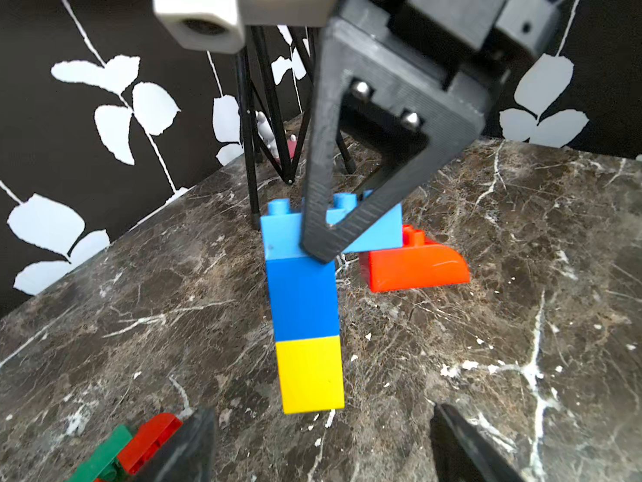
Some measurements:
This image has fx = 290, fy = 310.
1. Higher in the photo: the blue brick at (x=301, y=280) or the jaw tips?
The blue brick at (x=301, y=280) is higher in the photo.
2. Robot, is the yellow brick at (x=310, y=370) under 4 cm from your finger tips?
nope
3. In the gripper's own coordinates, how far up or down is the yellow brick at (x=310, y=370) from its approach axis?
Shift 1 in down.
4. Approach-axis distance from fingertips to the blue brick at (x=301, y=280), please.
Close to 2 in.
